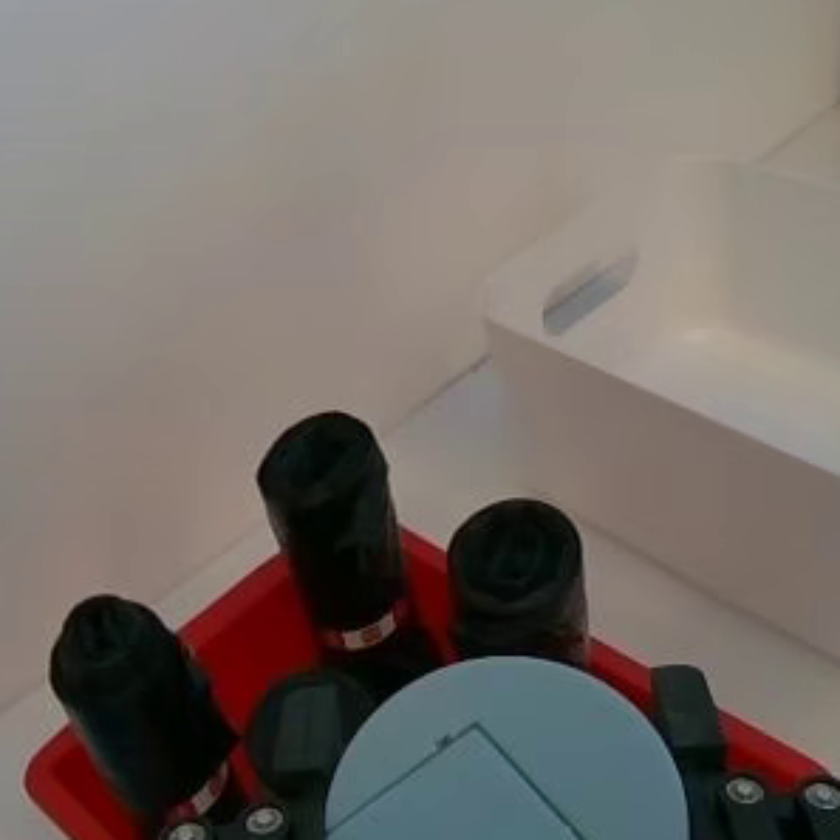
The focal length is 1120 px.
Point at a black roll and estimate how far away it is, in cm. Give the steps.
Pixel: (513, 555)
Edge pixels: (451, 582), (581, 582)
Size in the image = 581 - 451 = 130 px
True size: about 3.8 cm
Distance from the camera = focal length * true size / size in the image = 1120 * 3.8 / 130 = 32.7 cm
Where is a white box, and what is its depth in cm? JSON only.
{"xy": [776, 366], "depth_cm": 63.6}
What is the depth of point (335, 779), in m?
0.162
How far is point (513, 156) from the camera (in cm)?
63.1
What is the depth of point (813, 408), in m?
0.607
